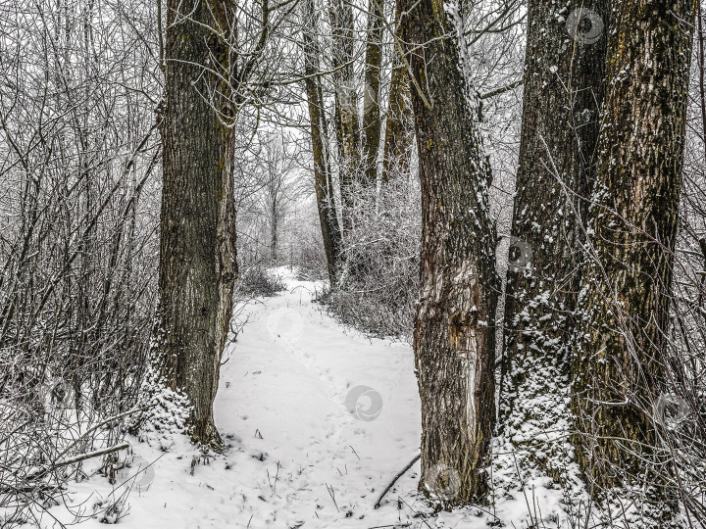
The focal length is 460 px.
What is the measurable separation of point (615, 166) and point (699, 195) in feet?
5.47

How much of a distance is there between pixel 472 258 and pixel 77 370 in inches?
120

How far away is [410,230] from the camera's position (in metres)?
7.53

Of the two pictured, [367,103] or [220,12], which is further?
[367,103]

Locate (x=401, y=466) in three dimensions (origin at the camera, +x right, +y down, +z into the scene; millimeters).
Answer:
(427, 1791, 4079)

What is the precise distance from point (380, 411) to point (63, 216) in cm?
360

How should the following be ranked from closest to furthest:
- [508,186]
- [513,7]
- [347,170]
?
[513,7] → [508,186] → [347,170]

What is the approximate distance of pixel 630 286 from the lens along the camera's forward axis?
2570 millimetres

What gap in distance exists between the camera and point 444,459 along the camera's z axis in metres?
3.12

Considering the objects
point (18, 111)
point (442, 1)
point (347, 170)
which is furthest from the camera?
point (347, 170)

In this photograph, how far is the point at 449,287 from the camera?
311 cm

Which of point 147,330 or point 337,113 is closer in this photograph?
point 147,330

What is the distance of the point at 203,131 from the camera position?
3.81 m

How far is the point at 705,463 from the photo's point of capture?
6.74 ft

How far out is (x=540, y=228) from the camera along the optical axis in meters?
3.13

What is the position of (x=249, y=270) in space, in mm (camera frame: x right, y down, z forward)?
(-2941, 181, 12958)

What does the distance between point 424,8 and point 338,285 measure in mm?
7333

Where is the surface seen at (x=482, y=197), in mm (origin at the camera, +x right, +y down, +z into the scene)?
(890, -461, 3181)

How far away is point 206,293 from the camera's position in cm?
385

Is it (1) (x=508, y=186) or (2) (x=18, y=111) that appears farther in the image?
(1) (x=508, y=186)

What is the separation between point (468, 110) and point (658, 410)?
2.09m

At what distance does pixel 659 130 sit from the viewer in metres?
2.57

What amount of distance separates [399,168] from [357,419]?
495cm
